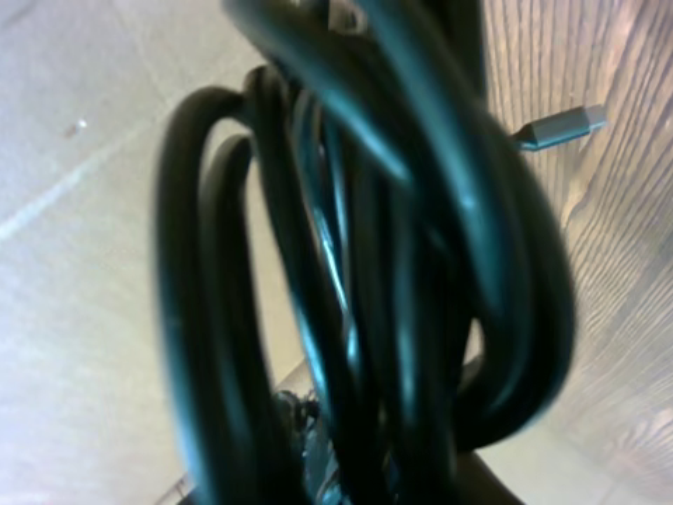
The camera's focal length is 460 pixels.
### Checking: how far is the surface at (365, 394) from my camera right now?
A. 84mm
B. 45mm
A

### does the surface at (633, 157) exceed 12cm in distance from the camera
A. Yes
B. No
A

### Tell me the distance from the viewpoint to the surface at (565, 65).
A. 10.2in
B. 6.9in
A

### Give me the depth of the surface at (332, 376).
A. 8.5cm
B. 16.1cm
A

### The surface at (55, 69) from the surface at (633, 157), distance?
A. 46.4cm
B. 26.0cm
A

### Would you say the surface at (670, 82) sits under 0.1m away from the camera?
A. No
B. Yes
A

